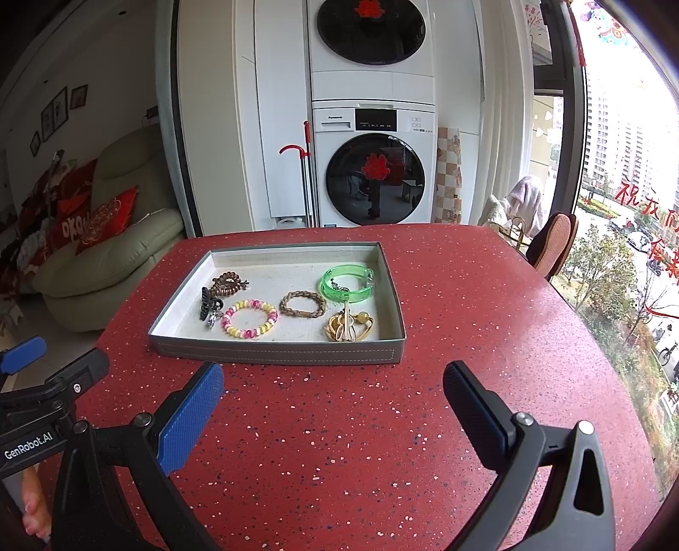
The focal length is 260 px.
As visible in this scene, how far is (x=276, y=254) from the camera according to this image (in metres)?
0.420

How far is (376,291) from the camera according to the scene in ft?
1.152

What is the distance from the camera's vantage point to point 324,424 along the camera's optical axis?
20.8 cm

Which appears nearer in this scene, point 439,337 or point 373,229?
point 439,337

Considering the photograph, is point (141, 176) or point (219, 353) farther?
point (141, 176)

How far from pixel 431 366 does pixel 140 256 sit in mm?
988

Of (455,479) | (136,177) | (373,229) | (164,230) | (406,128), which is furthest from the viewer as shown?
(136,177)

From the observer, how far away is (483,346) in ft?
0.864

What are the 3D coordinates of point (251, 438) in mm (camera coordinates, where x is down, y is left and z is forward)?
(131, 71, 194)

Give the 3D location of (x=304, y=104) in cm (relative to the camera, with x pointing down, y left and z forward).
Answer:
(-87.3, 13.2, 100.7)

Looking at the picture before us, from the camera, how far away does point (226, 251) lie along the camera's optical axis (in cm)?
41.7

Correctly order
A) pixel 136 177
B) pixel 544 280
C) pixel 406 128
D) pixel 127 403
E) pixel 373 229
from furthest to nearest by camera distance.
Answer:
1. pixel 136 177
2. pixel 406 128
3. pixel 373 229
4. pixel 544 280
5. pixel 127 403

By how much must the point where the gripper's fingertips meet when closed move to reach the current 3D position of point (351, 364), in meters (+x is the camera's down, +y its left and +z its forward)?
(0.040, -0.018, 0.128)

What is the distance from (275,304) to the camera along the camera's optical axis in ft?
1.109

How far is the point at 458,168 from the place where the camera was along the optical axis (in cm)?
117.5

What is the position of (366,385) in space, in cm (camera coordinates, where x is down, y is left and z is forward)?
(9.3, -3.2, 23.9)

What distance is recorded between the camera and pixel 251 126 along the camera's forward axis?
0.952 m

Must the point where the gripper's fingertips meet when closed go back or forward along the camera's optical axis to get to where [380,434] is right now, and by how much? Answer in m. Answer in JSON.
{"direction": "forward", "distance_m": 0.067}

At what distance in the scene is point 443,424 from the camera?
0.641 ft

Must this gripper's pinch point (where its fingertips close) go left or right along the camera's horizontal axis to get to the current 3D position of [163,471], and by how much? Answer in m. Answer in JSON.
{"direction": "left", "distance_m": 0.044}

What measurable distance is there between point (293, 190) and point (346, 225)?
33.7cm

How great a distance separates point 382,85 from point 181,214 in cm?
110.8

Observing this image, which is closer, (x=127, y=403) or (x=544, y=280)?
(x=127, y=403)

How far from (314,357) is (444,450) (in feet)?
0.499

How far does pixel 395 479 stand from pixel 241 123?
111.7cm

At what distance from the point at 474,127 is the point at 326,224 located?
3.448ft

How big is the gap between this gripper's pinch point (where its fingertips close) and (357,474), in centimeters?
11.7
